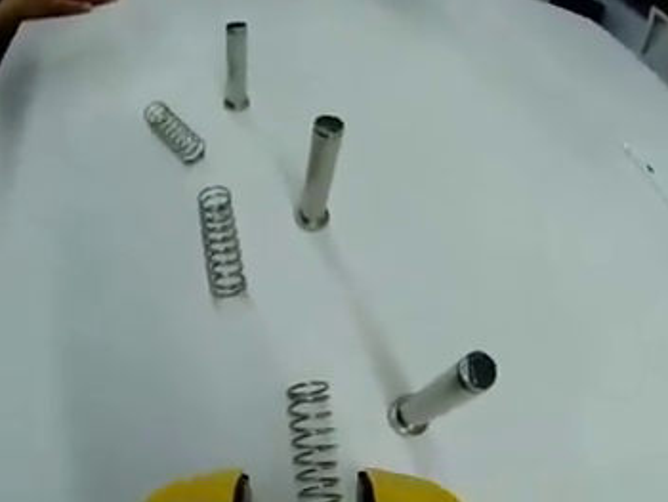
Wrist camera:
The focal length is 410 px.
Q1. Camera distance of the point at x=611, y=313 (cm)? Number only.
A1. 19.8

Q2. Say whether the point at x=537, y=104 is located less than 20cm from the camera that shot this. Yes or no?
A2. no

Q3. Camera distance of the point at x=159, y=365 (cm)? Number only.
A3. 13.9

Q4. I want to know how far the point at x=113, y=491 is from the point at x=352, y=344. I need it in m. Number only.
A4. 0.108

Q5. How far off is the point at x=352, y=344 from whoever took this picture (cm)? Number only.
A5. 15.9

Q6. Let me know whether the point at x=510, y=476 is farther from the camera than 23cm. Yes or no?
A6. no

